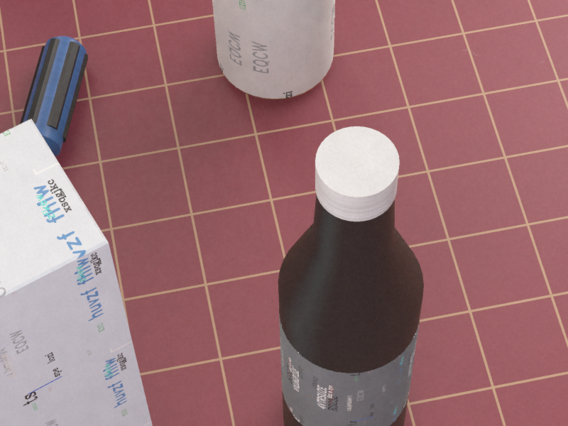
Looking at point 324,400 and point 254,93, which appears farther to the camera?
point 254,93

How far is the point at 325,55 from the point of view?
0.801 meters

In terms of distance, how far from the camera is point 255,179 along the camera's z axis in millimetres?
789

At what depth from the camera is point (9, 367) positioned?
46.5 centimetres

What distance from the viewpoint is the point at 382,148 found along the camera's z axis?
52.3 centimetres

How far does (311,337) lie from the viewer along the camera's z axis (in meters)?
0.587

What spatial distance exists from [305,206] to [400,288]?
0.687 feet

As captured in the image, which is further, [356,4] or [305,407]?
[356,4]

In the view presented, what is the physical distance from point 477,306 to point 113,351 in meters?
0.297

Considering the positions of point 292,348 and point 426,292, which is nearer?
point 292,348

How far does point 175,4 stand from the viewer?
0.851 m

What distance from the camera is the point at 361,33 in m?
0.839

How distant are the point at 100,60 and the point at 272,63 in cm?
11.1

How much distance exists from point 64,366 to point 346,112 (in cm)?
35.9

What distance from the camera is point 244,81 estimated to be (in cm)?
80.3

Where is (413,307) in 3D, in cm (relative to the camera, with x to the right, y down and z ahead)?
(5.2, 3.8, 58.9)

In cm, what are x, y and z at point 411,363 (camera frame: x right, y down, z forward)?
(5.6, 6.6, 64.0)
